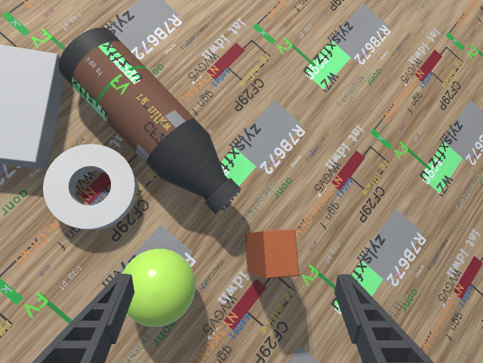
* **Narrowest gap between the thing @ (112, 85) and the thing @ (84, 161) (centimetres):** 1.0 centimetres
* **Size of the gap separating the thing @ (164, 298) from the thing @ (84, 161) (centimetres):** 3.4 centimetres
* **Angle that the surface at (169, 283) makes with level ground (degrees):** 22 degrees
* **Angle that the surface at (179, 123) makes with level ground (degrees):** 21 degrees
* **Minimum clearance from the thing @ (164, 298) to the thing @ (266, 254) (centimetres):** 4.7 centimetres
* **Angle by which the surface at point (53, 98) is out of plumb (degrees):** 0 degrees
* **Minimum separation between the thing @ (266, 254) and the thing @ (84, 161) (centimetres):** 10.1 centimetres
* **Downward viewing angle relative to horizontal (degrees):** 75 degrees
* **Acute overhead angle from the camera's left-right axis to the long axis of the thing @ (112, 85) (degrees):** 45 degrees
